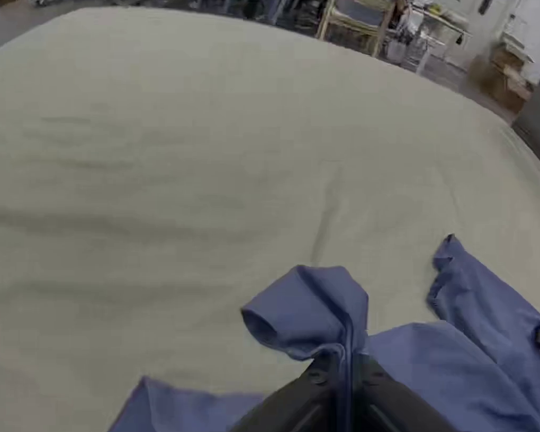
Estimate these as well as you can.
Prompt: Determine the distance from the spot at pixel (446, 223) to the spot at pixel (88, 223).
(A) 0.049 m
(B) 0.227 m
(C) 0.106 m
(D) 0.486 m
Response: D

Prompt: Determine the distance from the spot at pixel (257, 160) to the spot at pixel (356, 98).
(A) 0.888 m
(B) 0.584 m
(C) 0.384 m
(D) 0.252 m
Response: C

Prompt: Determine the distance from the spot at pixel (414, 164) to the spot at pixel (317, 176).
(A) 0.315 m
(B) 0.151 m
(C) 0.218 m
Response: C

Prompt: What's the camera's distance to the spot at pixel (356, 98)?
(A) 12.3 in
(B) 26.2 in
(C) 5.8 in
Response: B

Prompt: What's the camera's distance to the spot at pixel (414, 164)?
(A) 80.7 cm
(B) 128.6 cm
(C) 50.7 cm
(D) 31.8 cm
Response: C

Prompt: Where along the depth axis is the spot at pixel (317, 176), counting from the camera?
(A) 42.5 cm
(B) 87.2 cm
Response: A

